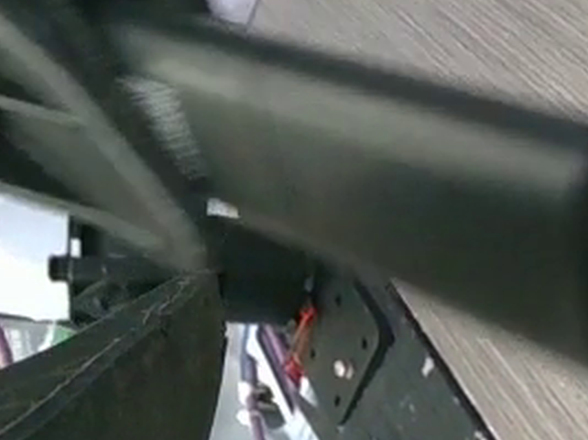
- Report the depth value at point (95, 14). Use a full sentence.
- Measured from the camera, point (95, 14) is 186 mm away.
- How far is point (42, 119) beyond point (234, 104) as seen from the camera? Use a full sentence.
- Measured from the camera, point (42, 119) sits behind point (234, 104) by 42 mm.
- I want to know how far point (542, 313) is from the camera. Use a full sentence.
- In camera coordinates, point (542, 313) has a depth of 119 mm.
